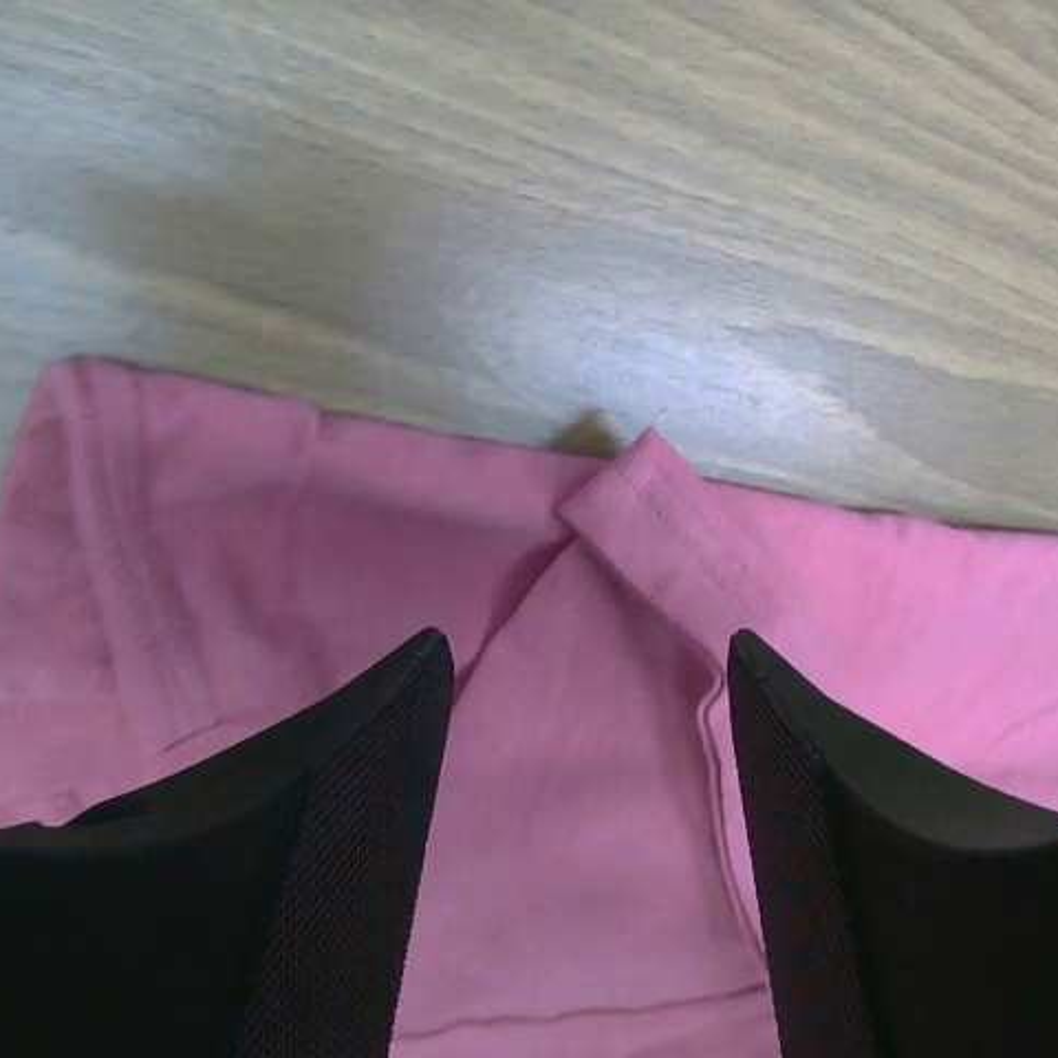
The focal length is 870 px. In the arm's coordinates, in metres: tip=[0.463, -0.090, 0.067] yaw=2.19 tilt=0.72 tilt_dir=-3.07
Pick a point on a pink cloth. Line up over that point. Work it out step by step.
Pink cloth: pixel (210, 552)
Spot straight below the gripper: (507, 576)
Gap right in the image ~ -0.058 m
Gap up in the image ~ 0.014 m
Image right, in the arm's axes = (cos(yaw), sin(yaw)) = (cos(2.19), sin(2.19)) = (-0.580, 0.814)
Image up, in the arm's axes = (-sin(yaw), cos(yaw)) = (-0.814, -0.580)
Move = gap right * image right + gap up * image up = -0.058 * (-0.580, 0.814) + 0.014 * (-0.814, -0.580) = (0.022, -0.055) m
New position = tip + move = (0.463, -0.090) + (0.022, -0.055) = (0.485, -0.145) m
Distance to move = sqrt(0.022**2 + (-0.055)**2) = 0.059 m
Already lined up (within 0.02 m)? 0.059 >= 0.02, so no
